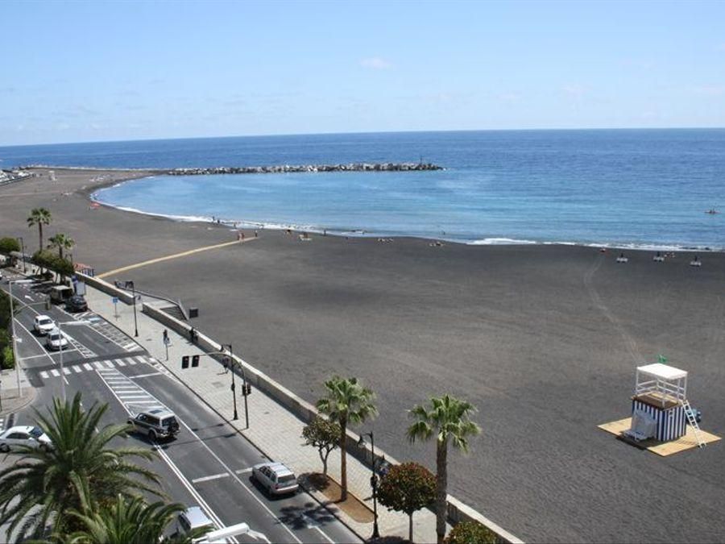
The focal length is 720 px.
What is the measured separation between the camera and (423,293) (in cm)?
7045

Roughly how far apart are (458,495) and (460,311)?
3226cm

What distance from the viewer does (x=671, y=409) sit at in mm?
37790

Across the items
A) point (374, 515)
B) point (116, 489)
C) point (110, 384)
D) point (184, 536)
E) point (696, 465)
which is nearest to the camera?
point (184, 536)

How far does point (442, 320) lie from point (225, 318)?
1824cm

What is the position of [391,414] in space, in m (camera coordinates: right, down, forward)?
(1.64, 8.02, 40.85)

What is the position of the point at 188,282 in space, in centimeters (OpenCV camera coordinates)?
(-1822, 111, 7556)

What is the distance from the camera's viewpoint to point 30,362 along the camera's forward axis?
48150 mm

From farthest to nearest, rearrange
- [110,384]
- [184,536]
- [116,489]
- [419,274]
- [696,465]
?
[419,274] > [110,384] > [696,465] > [116,489] > [184,536]

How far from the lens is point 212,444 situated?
3614 centimetres

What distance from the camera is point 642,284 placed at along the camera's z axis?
74.2 m

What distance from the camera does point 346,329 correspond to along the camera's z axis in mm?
57893

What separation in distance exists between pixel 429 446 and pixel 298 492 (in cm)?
859

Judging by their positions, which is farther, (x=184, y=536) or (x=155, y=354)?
(x=155, y=354)

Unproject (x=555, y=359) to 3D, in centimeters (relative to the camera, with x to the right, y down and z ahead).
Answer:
(1322, 603, 5016)

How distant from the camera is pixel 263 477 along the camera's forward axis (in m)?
31.2

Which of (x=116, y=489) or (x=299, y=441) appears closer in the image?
(x=116, y=489)

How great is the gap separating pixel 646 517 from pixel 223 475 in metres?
18.3

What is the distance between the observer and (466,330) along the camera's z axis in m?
57.7

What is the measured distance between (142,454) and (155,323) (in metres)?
36.9

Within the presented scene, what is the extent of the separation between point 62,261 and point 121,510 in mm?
57316

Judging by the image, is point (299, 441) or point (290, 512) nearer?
point (290, 512)

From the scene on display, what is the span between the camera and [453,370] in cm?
4807
